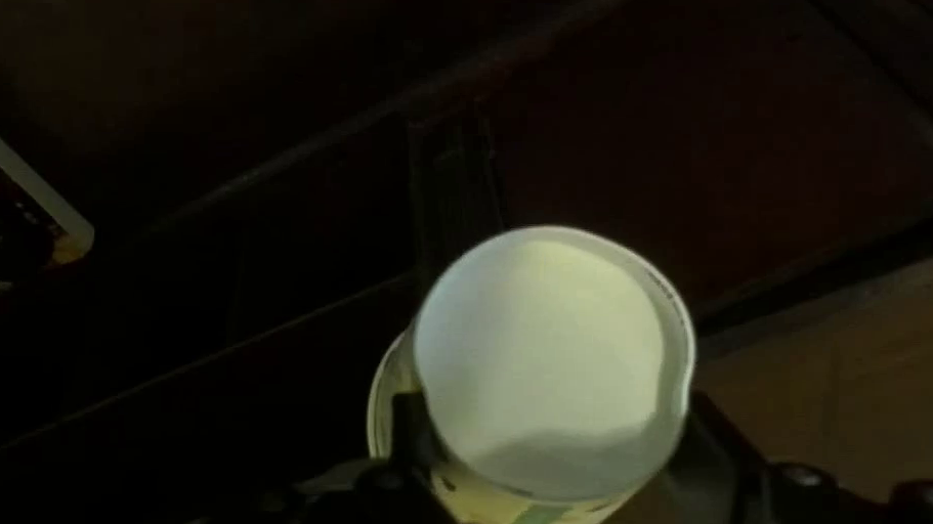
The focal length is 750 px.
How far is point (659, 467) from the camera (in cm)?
14.4
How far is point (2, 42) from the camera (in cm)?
41.7
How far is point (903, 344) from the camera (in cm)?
25.0
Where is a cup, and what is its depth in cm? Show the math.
Position in the image: (542, 352)
Edges: (427, 295), (657, 471)
Span in pixels = sqrt((657 - 427)**2 + (471 - 295)**2) = 290 px
Real span ~ 5.8 cm
Depth = focal length * real span / span in pixels = 750 * 5.8 / 290 = 15.0 cm
